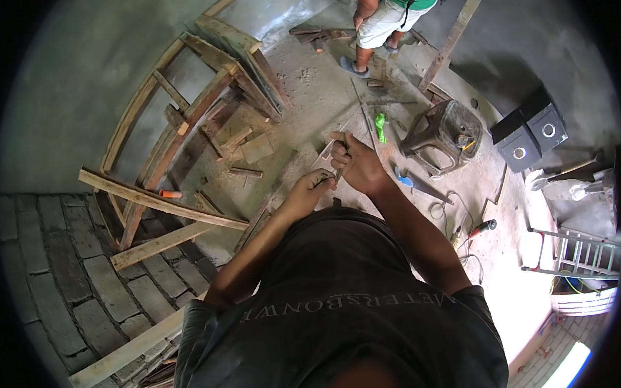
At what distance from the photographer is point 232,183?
1.459m

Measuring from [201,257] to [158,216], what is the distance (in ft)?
1.786

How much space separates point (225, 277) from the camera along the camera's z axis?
1.202 ft

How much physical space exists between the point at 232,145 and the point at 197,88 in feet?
1.660

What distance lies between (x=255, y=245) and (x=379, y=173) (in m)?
0.279

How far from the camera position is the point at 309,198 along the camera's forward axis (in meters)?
0.406

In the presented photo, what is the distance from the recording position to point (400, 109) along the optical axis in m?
1.327

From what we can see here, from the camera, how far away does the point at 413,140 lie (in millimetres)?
1168

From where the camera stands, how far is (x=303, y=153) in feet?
4.616

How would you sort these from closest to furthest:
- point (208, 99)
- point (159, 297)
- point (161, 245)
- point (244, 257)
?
1. point (244, 257)
2. point (208, 99)
3. point (159, 297)
4. point (161, 245)

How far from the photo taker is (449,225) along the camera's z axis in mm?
1251

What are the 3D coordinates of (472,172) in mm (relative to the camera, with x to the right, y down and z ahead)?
(1222, -161, 1214)

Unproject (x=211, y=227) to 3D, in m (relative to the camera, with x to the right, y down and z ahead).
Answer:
(-0.750, 0.256, 1.436)

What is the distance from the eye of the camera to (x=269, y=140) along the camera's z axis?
143.4cm

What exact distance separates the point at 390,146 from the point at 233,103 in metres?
1.241

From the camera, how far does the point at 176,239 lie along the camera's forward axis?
3.604ft

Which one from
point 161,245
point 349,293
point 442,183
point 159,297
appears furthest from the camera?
point 442,183

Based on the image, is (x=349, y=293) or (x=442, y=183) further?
(x=442, y=183)

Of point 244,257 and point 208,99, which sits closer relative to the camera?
point 244,257

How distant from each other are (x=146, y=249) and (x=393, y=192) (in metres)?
1.284

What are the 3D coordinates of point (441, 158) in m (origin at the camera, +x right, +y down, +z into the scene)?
(0.937, -0.252, 1.255)

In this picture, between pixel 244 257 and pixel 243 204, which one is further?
pixel 243 204

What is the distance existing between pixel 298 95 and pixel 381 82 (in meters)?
0.621
